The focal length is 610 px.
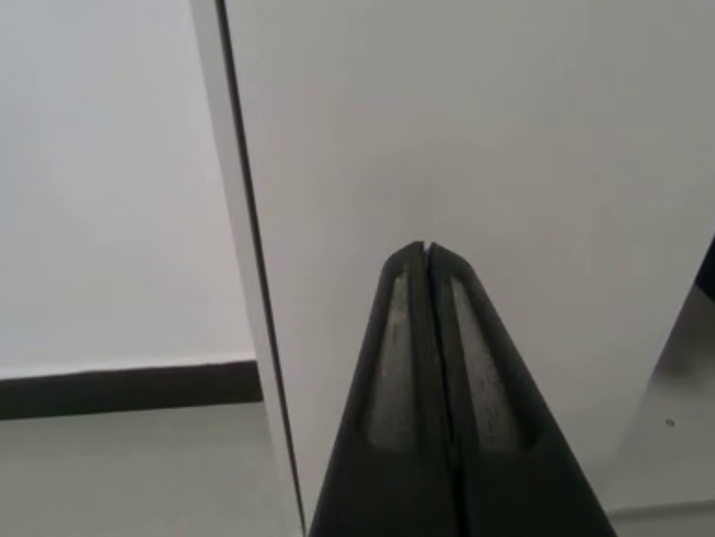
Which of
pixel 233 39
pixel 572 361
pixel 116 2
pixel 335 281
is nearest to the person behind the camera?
pixel 233 39

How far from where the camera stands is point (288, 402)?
37.9cm

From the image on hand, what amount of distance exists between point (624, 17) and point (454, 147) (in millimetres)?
89

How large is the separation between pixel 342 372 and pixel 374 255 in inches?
3.53

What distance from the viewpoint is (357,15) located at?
9.60 inches

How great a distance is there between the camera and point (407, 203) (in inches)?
11.92

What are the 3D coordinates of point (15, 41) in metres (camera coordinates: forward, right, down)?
(0.546, -0.298, -0.198)

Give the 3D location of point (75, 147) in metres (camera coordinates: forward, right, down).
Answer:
(0.609, -0.276, -0.118)

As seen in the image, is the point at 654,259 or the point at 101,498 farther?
the point at 101,498

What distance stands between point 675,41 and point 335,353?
0.235m

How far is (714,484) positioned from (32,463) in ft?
2.593

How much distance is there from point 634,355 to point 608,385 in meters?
0.031

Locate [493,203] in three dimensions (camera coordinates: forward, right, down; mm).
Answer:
(310, 69, -33)

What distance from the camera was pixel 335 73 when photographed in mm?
257

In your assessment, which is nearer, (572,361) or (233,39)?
(233,39)

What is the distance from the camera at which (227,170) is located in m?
0.273

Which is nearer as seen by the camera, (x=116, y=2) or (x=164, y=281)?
(x=116, y=2)

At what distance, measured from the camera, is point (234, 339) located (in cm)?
77.9

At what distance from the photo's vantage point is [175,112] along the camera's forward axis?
0.592 meters

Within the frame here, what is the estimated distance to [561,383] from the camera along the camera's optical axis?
41.1 cm

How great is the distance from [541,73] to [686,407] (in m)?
0.519

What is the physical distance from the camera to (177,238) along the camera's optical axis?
0.680 m

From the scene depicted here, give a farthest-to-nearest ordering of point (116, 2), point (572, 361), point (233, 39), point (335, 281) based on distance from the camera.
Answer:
point (116, 2) > point (572, 361) > point (335, 281) > point (233, 39)
